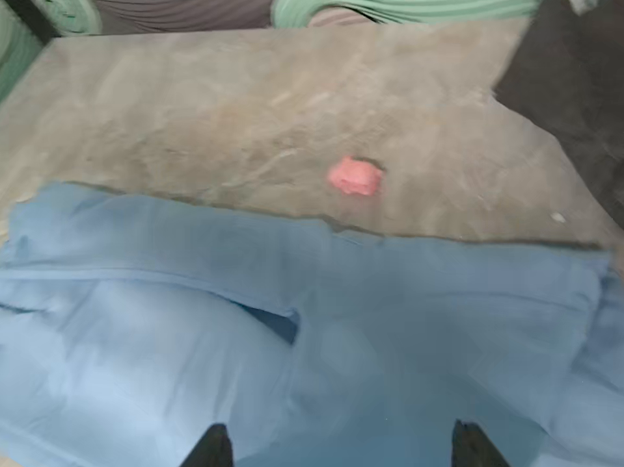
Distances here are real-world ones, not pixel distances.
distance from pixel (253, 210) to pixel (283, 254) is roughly 9.0 centimeters
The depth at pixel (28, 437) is 39.1 centimeters.
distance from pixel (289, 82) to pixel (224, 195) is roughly 16.3 centimeters
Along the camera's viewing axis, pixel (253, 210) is 45.8 centimeters out.
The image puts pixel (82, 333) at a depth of 42.2 centimeters.
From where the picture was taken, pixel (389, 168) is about 43.1 centimeters away.
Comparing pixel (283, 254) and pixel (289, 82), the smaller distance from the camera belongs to pixel (283, 254).
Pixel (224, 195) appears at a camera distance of 47.9 centimeters.
